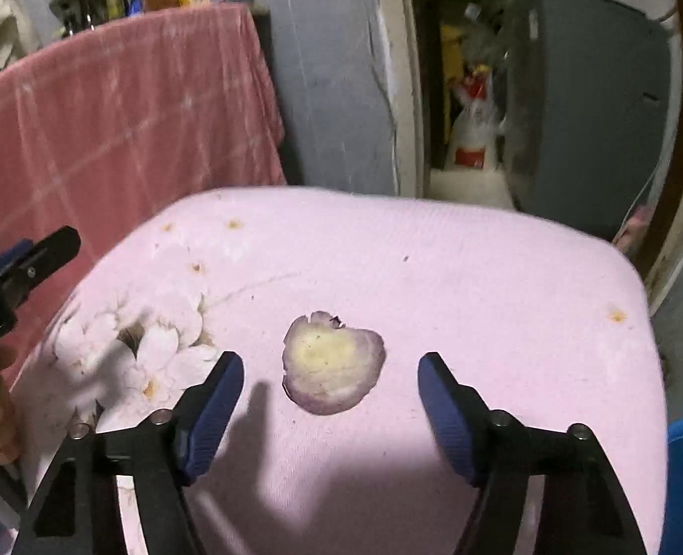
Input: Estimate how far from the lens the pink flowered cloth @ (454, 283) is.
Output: 16.3 centimetres.
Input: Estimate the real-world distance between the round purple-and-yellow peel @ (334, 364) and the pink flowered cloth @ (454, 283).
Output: 8.2 centimetres.
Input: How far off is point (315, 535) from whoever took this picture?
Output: 8.0 centimetres.
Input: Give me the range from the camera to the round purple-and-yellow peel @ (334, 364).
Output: 12.8 centimetres.
